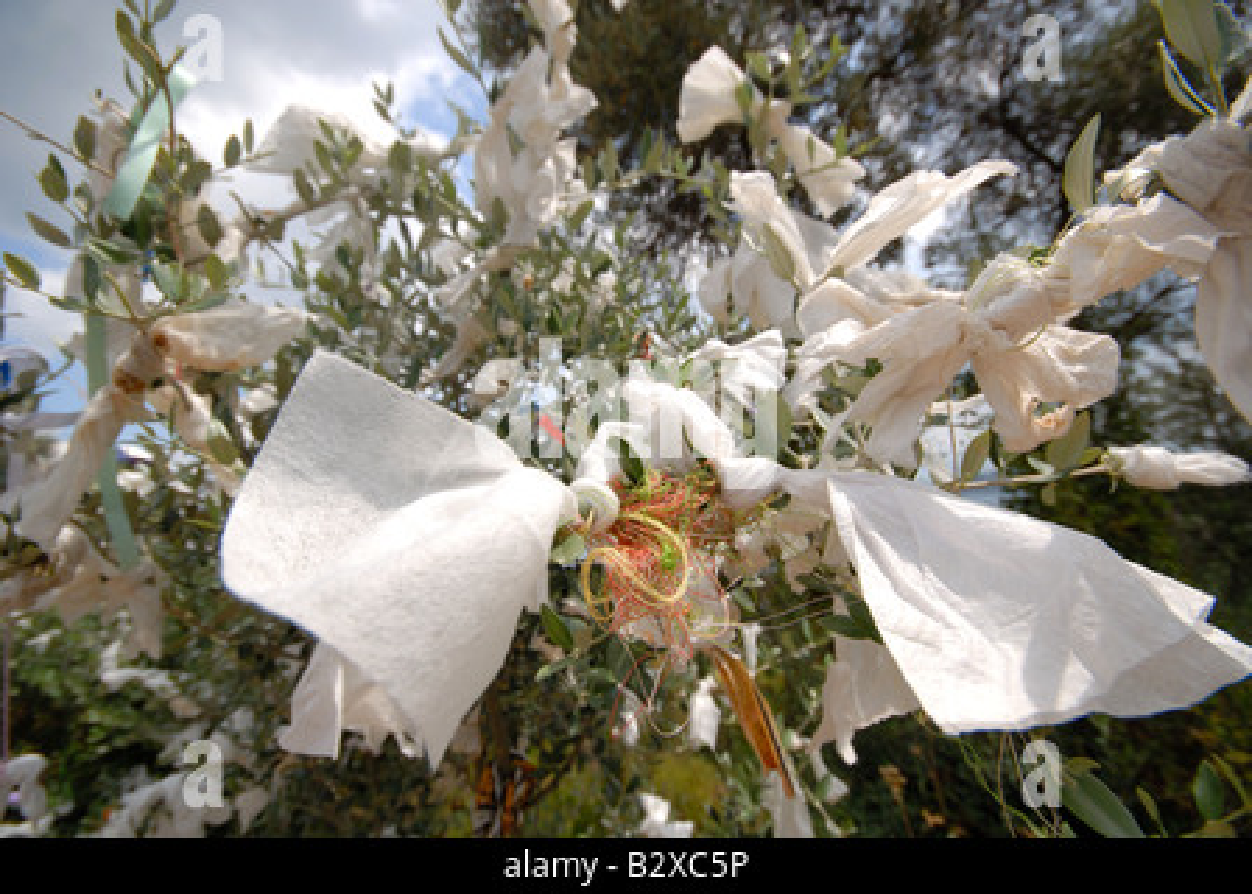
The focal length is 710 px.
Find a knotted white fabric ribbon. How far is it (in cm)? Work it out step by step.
Position in the image: (389, 554)
Edge pixels: (356, 367), (431, 764)
Apparent size = √((431 - 356)² + (764 - 367)²) = 404 px
Real size ≈ 14.1 cm
Depth = focal length · real size / apparent size = 710 · 14.1 / 404 = 24.8 cm
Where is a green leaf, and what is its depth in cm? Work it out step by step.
Position in the image: (1082, 169)
Edge pixels: (1077, 210), (1096, 113)
Apparent size = √((1096 - 1077)² + (210 - 113)²) = 99 px
Real size ≈ 4.4 cm
Depth = focal length · real size / apparent size = 710 · 4.4 / 99 = 31.6 cm
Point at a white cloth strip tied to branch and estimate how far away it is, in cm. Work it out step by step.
Position in the image: (792, 138)
Edge pixels: (686, 74), (853, 191)
Apparent size = √((853 - 686)² + (191 - 74)²) = 204 px
Real size ≈ 16.7 cm
Depth = focal length · real size / apparent size = 710 · 16.7 / 204 = 58.1 cm
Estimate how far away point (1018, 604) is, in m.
0.263
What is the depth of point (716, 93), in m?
0.579
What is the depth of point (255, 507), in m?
0.241
